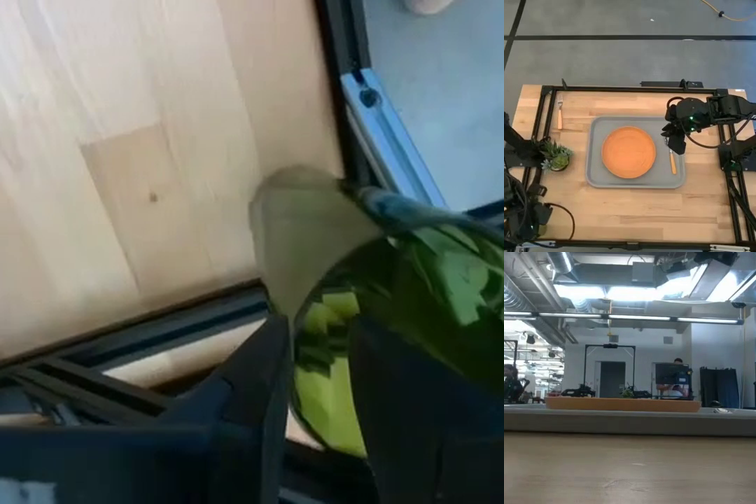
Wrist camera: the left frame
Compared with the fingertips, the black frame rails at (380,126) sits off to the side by 0.052 metres right.
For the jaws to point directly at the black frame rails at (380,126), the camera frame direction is up.
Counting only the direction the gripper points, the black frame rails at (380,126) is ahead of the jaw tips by 0.170 metres.
